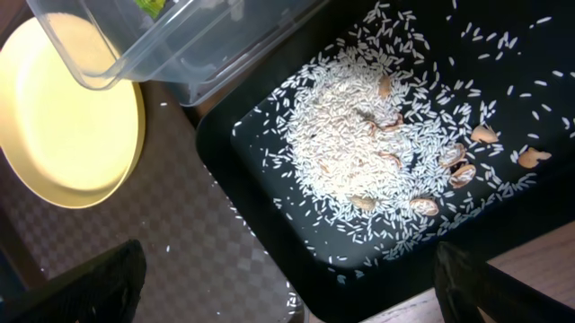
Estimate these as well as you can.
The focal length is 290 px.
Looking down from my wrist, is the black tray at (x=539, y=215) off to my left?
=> no
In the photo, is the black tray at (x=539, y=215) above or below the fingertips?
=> above
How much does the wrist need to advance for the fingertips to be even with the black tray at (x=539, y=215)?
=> 7.7 centimetres
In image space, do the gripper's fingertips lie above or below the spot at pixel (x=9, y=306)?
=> above
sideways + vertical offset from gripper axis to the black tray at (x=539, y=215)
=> right by 15.7 centimetres, then down by 3.4 centimetres
